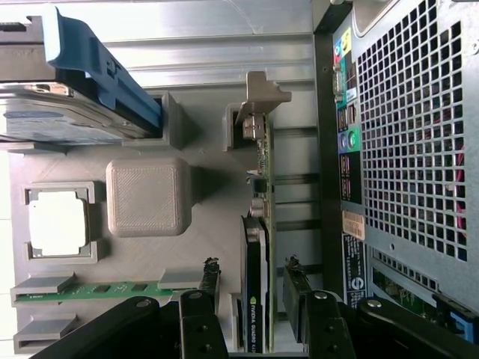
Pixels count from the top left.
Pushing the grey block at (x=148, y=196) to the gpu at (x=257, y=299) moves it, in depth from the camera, farther
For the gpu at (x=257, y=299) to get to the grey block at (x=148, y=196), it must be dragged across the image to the left.
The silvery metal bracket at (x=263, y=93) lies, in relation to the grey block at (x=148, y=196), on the right side of it in the image.
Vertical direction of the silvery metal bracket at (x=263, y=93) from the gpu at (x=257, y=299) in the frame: up
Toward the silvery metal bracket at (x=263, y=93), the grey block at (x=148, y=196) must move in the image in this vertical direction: up.
